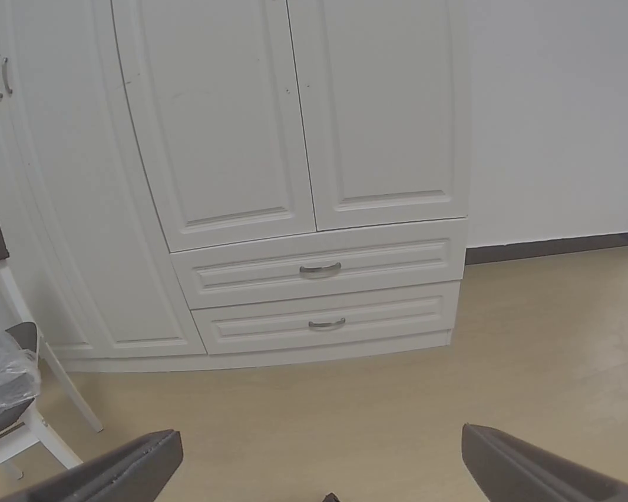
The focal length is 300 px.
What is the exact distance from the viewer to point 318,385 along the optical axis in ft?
2.83

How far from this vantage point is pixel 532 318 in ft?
3.22

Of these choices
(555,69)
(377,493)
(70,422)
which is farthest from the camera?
(555,69)

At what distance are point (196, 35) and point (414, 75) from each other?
1.593ft

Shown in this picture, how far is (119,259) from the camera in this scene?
788 millimetres

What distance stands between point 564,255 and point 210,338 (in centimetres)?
177.4

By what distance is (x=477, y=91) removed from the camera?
3.584 feet

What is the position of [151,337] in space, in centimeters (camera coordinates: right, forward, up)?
(-53.3, 90.4, -27.4)

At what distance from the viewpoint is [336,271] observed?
802mm

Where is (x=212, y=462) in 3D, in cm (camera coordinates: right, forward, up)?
(-26.0, 64.7, -53.2)

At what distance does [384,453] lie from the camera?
2.058 feet

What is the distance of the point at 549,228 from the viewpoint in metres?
1.33

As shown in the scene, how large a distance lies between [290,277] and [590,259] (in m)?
1.63

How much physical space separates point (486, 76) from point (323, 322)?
1.17 metres

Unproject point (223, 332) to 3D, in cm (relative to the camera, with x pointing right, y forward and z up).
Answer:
(-27.8, 89.6, -24.7)

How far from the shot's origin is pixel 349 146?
686 millimetres

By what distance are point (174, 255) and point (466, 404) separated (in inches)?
35.16

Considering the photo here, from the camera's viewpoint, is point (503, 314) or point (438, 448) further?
point (503, 314)

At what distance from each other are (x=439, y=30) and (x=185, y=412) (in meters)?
1.20

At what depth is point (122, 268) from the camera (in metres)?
0.80

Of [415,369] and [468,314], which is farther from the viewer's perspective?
[468,314]

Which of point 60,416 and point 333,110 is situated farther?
point 60,416

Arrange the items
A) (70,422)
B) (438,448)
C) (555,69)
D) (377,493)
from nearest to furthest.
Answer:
(377,493), (438,448), (70,422), (555,69)
